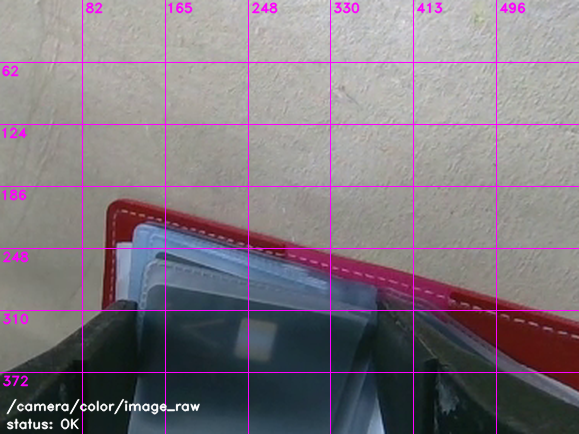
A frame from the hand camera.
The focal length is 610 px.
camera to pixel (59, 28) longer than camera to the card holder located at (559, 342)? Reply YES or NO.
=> YES
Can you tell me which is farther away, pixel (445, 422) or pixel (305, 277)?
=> pixel (305, 277)
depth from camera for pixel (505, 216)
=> 13.7 centimeters
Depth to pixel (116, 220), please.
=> 18.7 centimeters
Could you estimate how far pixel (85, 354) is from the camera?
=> 10.3 centimeters
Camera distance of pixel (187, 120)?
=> 16.9 centimeters
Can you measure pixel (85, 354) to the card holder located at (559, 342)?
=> 10.1 centimeters
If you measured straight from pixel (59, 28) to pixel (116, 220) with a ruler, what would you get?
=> 6.1 centimeters
